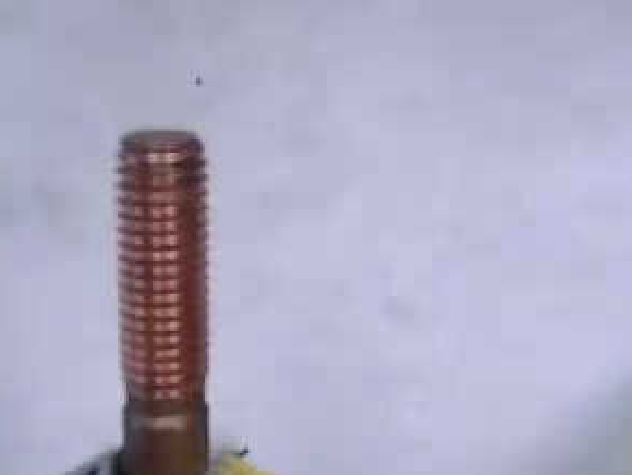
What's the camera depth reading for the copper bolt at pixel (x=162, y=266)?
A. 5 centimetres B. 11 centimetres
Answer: B.
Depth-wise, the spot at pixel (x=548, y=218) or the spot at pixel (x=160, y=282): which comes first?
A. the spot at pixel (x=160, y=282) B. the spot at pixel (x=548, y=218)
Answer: A.
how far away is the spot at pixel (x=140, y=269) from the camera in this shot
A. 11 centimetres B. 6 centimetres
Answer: A.
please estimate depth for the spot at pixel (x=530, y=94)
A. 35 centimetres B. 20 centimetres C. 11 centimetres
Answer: B.
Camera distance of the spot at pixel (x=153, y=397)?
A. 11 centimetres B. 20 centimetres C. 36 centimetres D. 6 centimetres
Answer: A.
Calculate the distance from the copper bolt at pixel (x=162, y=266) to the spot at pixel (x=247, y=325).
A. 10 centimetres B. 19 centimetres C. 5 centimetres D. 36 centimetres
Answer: A.
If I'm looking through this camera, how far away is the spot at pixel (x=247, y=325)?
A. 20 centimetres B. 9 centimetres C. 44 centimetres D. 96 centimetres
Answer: A.
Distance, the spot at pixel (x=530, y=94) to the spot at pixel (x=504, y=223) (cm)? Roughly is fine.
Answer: 3 centimetres
